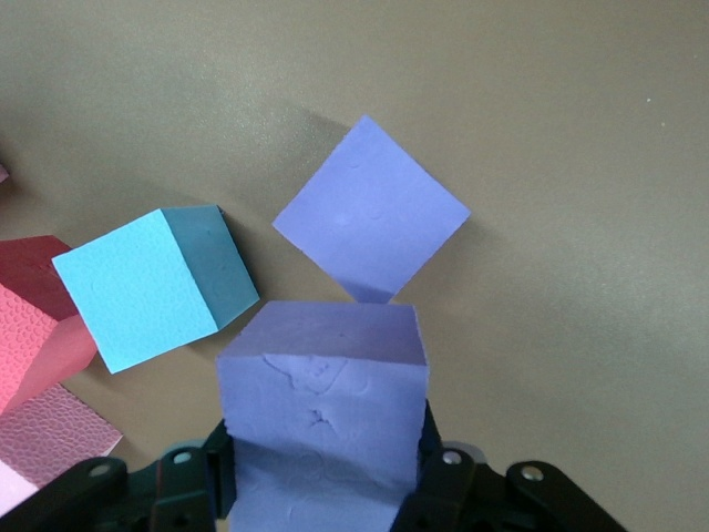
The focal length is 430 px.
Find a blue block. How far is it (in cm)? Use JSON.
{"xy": [156, 285], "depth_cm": 19.1}
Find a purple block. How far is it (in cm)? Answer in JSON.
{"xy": [370, 216], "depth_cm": 17.9}
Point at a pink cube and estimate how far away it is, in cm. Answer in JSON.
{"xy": [48, 346], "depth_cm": 20.5}
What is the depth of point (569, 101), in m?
0.222
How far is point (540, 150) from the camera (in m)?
0.227
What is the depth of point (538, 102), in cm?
22.3
